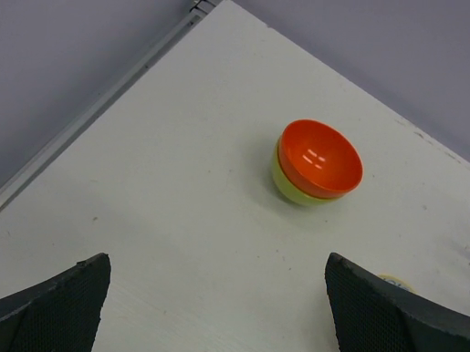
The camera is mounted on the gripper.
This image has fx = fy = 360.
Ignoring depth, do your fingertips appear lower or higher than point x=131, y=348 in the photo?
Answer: The fingertips are higher in the photo.
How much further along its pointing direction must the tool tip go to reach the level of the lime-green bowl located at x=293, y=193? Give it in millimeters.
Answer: The approach-axis offset between the TCP and the lime-green bowl located at x=293, y=193 is 236 mm.
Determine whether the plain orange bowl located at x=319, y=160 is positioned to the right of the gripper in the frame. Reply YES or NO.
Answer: YES
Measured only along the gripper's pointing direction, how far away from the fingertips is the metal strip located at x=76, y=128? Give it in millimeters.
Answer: Projected onto the approach axis, the distance from the fingertips to the metal strip located at x=76, y=128 comes to 311 mm.
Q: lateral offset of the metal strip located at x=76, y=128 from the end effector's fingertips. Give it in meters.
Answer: Taken left-right from the claw, the metal strip located at x=76, y=128 is located 0.190 m left.
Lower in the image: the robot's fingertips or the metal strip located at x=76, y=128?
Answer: The robot's fingertips are lower in the image.
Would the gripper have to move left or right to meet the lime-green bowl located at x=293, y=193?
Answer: In the photo, the lime-green bowl located at x=293, y=193 is found to the right of the gripper.
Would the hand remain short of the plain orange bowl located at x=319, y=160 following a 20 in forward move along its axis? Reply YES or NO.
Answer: NO
